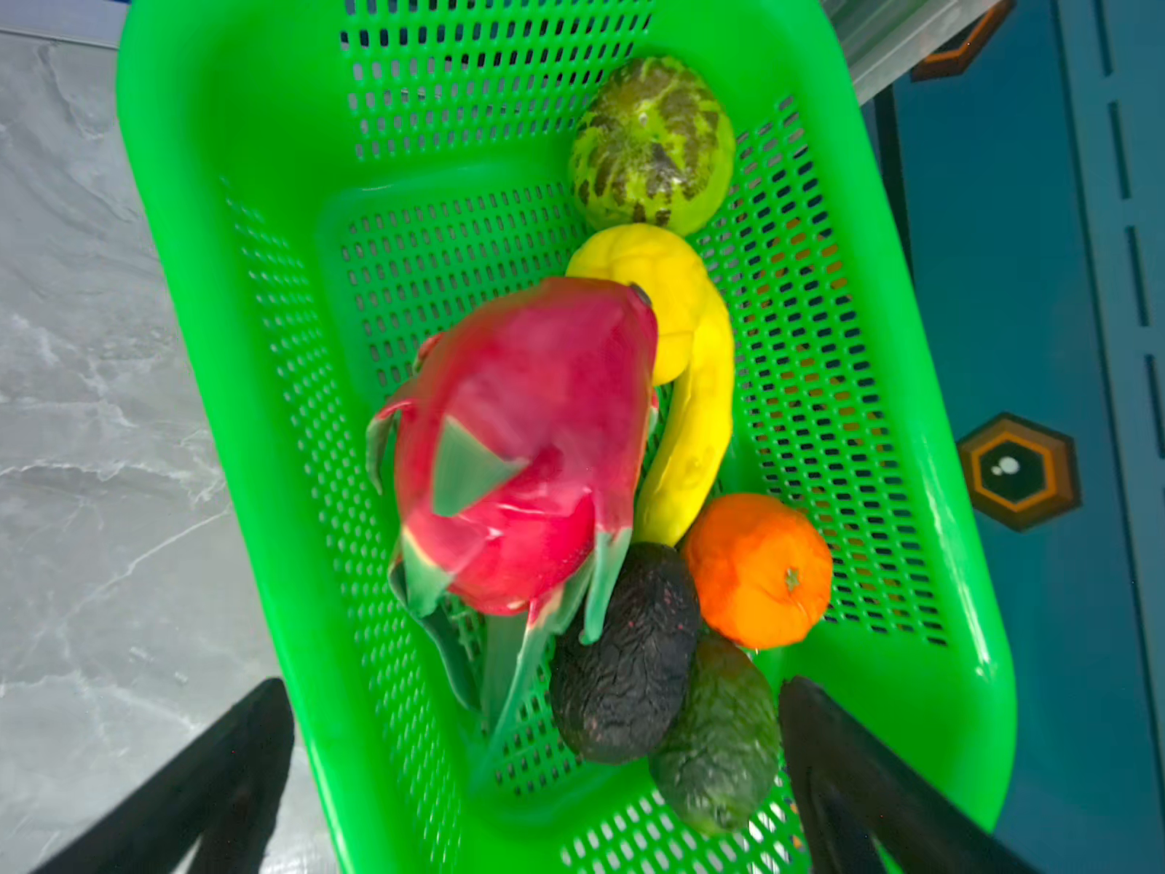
Input: If the picture were mirrored top-to-bottom, would the red dragon fruit located at (529, 402) then sit nearer the top edge than the dark avocado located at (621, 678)?
Output: no
Input: If pixel rows were numbered from the bottom of the photo upward, which of the dark avocado or the red dragon fruit located at (529, 402) would sit on a higher-numbered row?
Output: the red dragon fruit
